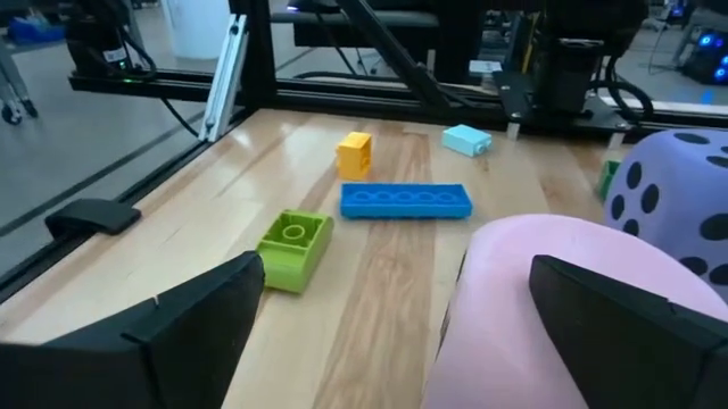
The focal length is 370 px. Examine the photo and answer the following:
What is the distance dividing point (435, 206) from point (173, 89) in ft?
1.32

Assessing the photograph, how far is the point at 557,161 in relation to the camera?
365 millimetres

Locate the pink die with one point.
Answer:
(495, 307)

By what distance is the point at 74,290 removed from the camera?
0.21 m

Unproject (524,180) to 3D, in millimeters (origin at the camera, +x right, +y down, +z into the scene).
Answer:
(144, -23, 333)

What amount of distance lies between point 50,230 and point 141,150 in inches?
84.39

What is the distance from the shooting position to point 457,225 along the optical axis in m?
0.28

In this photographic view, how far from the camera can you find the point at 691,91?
3.37 metres

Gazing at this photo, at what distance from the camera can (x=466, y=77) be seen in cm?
80.8

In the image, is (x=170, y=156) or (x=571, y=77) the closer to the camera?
(x=170, y=156)

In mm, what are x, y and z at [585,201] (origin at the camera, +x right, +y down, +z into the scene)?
(183, -4, 306)

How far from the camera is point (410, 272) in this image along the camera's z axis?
9.16 inches

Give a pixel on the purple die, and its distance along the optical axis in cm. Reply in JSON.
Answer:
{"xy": [672, 199], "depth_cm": 19.7}

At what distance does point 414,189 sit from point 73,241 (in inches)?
9.61

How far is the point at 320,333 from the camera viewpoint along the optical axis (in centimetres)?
19.4

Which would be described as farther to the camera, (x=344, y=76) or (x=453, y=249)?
(x=344, y=76)

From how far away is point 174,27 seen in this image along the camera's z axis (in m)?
3.76
